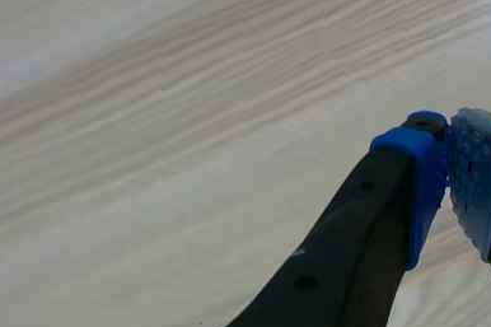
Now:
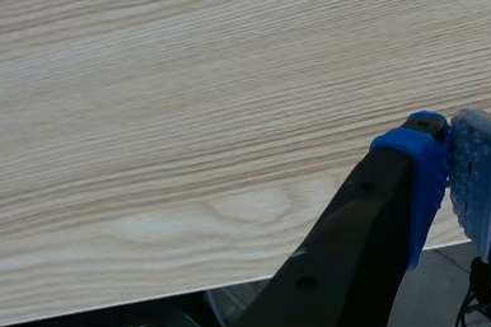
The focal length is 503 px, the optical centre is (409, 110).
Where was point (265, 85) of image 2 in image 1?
[261, 234]
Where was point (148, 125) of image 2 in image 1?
[152, 295]
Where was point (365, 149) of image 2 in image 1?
hidden
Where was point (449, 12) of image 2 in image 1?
hidden
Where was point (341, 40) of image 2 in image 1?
[325, 175]
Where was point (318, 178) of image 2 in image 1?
hidden
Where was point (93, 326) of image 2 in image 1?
out of view
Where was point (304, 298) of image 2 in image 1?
on the gripper
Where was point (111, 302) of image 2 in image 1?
out of view
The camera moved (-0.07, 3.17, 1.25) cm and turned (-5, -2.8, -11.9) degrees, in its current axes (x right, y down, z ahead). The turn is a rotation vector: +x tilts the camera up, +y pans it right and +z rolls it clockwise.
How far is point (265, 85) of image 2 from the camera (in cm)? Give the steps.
Same point in image 1: (261, 234)
Lens distortion: small
Without the rotation = (261, 234) rotated by (5, 2.8, 11.9) degrees = (272, 158)
Parallax in y = 158 - 85 = 73 px
Pixels from centre = 158 - 110 = 48 px
Depth = (focal length * move down - pixels from centre * move ahead) / parallax = (503 * 3.17 - 48 * 1.25) / 73 = (1594.51 - 60) / 73 = 1534.51 / 73 = 21.0 cm
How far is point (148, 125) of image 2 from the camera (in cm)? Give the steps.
Same point in image 1: (152, 295)
Lens distortion: small
Without the rotation = (152, 295) rotated by (5, 2.8, 11.9) degrees = (161, 192)
Parallax in y = 192 - 125 = 67 px
Pixels from centre = 192 - 110 = 82 px
Depth = (focal length * move down - pixels from centre * move ahead) / parallax = (503 * 3.17 - 82 * 1.25) / 67 = (1594.51 - 102.5) / 67 = 1492.01 / 67 = 22.3 cm
